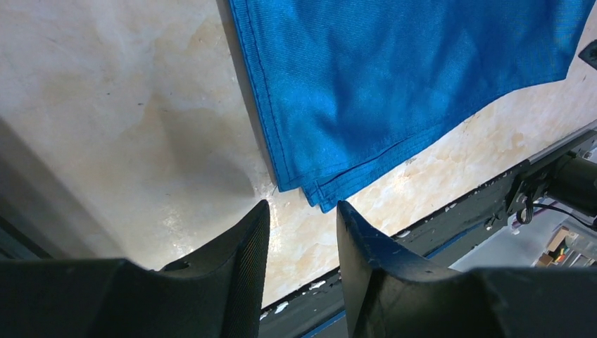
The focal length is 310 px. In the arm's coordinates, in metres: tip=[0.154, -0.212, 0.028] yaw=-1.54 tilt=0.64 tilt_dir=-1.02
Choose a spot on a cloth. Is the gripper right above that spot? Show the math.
Cloth: at (374, 70)
Where the gripper would land: (287, 192)
Gap right in the image ≈ 0.053 m
Gap up in the image ≈ 0.055 m
Image right, in the arm's axes = (cos(yaw), sin(yaw)) = (cos(-1.54), sin(-1.54)) = (0.031, -1.000)
Image up, in the arm's axes = (-sin(yaw), cos(yaw)) = (1.000, 0.031)
Move = gap right × image right + gap up × image up = 0.053 × (0.031, -1.000) + 0.055 × (1.000, 0.031) = (0.057, -0.051) m
Target = tip + move = (0.154, -0.212) + (0.057, -0.051) = (0.211, -0.263) m
Length of the move = √(0.057² + (-0.051)²) = 0.076 m
Lined up (within 0.02 m)? 0.076 ≥ 0.02, so no
